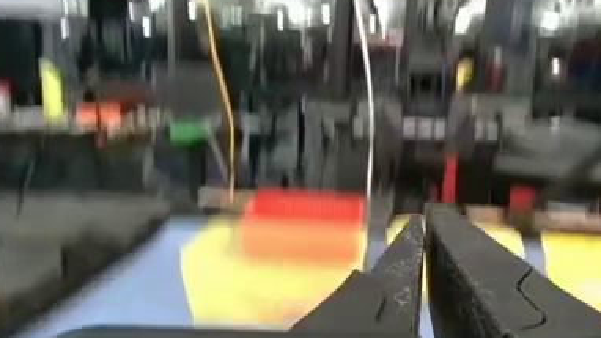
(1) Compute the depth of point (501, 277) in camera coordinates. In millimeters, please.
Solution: 69
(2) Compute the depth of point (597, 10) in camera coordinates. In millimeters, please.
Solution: 3111
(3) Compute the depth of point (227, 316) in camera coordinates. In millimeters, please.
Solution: 531
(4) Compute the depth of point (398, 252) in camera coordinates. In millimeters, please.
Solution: 80
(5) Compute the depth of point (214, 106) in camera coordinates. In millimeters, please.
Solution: 2612
